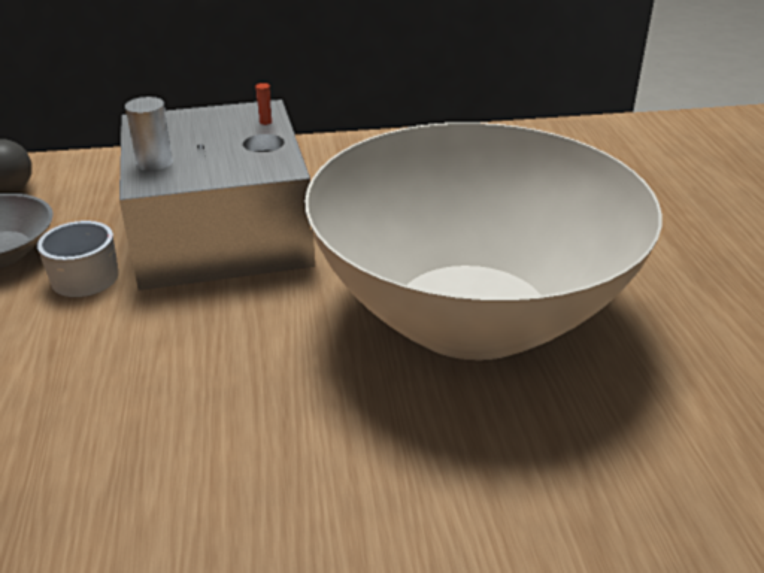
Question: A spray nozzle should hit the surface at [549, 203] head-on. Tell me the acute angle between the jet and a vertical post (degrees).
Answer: 56

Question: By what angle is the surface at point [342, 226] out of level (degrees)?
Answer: 59

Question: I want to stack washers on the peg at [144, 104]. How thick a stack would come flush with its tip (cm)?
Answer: 4.2

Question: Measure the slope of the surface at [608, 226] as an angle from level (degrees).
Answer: 60

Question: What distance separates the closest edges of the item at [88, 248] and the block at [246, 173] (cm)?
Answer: 1.2

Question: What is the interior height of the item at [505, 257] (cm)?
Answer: 8.3

